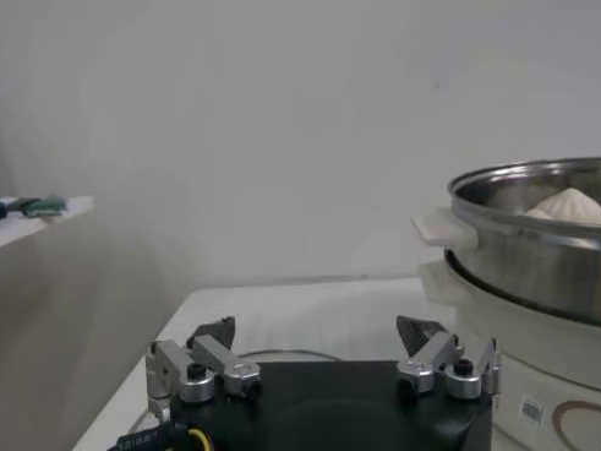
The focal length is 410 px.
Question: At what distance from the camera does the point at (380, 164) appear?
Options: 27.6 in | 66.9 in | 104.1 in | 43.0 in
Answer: 27.6 in

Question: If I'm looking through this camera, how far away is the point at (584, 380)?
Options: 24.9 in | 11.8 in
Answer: 11.8 in

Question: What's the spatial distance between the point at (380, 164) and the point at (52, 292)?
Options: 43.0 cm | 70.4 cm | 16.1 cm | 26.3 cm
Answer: 70.4 cm

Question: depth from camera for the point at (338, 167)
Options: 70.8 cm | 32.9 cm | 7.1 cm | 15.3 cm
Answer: 70.8 cm

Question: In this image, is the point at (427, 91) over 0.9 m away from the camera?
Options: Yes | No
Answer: No

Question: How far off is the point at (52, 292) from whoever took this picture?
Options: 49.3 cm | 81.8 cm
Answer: 81.8 cm

